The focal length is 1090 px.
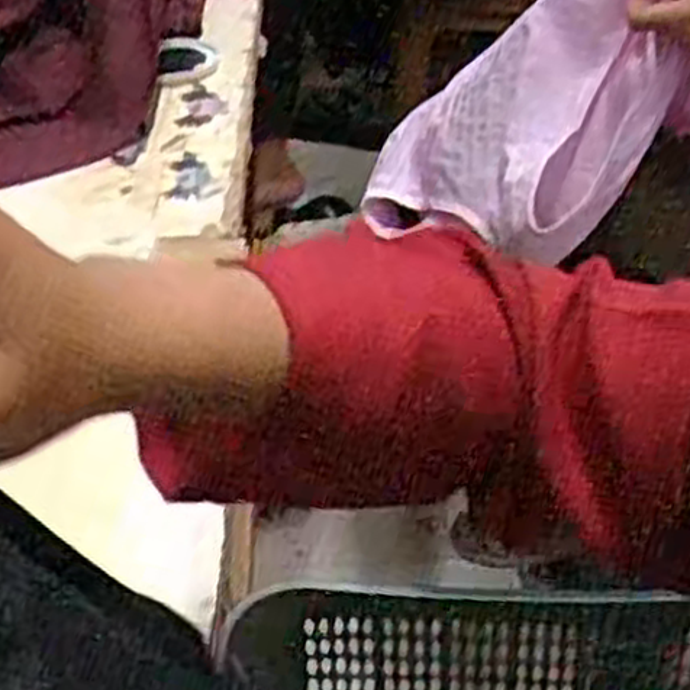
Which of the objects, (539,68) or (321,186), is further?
(321,186)

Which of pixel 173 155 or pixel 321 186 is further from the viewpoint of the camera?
pixel 321 186

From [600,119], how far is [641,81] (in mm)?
45

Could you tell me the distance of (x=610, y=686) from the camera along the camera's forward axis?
1.085 m

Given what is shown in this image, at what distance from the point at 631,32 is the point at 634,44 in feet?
0.034

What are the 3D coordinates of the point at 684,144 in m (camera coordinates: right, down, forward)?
(0.264, -0.156, 0.846)

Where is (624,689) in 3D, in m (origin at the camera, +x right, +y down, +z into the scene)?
(0.285, 0.351, 1.086)

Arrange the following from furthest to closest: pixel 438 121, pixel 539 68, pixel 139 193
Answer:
pixel 438 121
pixel 539 68
pixel 139 193

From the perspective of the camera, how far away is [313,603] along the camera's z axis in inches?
40.82

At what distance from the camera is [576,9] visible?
0.845 meters

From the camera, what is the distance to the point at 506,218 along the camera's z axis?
2.877ft

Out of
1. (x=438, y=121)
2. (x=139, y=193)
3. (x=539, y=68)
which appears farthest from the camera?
(x=438, y=121)

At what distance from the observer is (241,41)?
906 millimetres

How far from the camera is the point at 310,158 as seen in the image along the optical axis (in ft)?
5.773

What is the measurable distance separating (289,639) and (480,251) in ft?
2.475

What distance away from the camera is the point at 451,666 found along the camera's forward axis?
1.077 meters

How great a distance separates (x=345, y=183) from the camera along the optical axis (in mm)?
1848

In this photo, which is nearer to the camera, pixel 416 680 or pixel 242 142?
pixel 242 142

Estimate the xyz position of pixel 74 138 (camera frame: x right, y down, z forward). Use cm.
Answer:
(-20.3, -15.5, 84.3)

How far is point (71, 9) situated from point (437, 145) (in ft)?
1.130

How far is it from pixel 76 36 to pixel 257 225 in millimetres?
976

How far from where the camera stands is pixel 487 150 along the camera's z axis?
3.061ft

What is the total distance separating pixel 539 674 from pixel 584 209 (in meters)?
0.489
